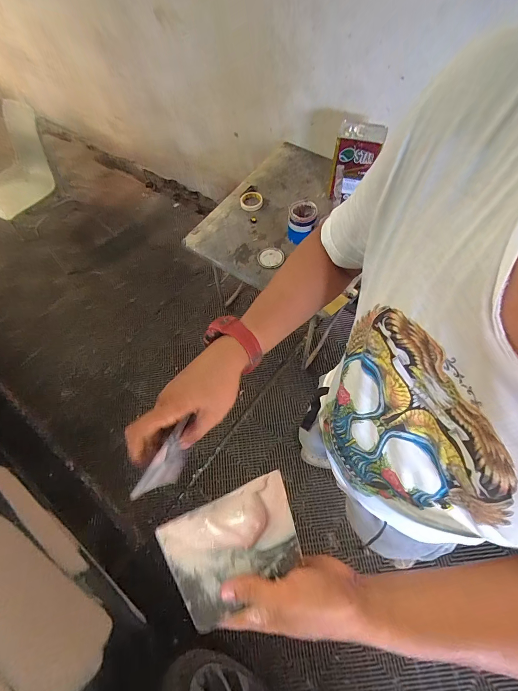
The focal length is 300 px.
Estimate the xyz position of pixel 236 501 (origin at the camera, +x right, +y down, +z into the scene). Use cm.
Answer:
(-2.5, 17.4, 33.5)

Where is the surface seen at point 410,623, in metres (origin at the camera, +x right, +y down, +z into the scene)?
(0.133, 0.244, 0.264)

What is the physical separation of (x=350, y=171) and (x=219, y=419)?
1124mm

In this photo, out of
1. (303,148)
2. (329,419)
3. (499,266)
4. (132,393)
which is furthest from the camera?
(132,393)

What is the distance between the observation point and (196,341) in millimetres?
1735

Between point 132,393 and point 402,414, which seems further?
point 132,393

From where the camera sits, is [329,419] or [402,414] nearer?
[402,414]

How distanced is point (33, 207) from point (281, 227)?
5.612 feet

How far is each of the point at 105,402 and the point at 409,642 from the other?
1655mm

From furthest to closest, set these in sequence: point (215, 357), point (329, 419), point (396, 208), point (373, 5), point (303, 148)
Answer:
1. point (303, 148)
2. point (373, 5)
3. point (329, 419)
4. point (215, 357)
5. point (396, 208)

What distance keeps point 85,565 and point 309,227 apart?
4.471ft

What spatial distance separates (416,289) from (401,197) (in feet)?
0.28

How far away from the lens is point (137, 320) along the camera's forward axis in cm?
180.2

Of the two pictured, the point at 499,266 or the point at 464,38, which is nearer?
the point at 499,266

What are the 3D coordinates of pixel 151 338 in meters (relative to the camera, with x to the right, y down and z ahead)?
(-0.638, -0.042, 1.785)

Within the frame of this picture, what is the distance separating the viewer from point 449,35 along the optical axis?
94.1 centimetres

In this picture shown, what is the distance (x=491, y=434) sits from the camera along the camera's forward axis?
0.709 feet

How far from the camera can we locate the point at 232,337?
1.209ft

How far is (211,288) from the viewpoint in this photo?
6.384ft

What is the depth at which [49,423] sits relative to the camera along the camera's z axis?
1526 mm

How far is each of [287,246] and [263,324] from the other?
0.86m

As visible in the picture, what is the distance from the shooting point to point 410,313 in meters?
0.26

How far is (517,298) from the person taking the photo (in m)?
0.19
